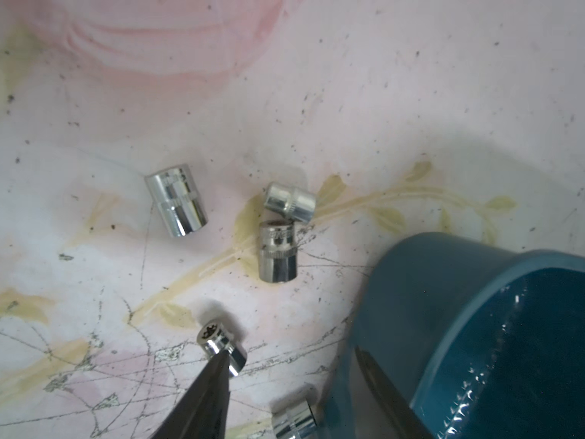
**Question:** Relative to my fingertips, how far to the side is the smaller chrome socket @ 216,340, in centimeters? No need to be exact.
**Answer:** Compared with the fingertips, the smaller chrome socket @ 216,340 sits off to the side by 4 cm left.

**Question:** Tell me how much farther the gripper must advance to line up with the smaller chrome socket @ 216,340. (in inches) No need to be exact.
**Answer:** Ignoring sideways offset, the smaller chrome socket @ 216,340 is ahead of the fingertips along the gripper's pointing direction by 1 in.

